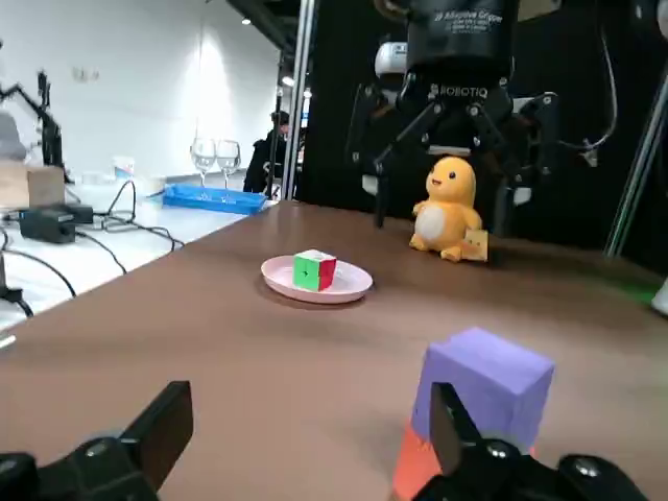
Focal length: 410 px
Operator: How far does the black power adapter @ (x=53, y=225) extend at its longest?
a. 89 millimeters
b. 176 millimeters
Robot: a
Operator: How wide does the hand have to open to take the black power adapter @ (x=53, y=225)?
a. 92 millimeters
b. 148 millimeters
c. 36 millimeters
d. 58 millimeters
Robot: d
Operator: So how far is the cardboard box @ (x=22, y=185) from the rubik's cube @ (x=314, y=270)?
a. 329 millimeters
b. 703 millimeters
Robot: b
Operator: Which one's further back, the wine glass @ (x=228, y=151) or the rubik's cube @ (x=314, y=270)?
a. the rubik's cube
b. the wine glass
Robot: b
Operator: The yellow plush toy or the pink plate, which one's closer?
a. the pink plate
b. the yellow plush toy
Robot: a
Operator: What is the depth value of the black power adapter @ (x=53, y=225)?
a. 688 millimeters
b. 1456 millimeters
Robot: a
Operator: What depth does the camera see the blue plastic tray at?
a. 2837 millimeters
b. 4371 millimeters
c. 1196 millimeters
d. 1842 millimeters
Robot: c
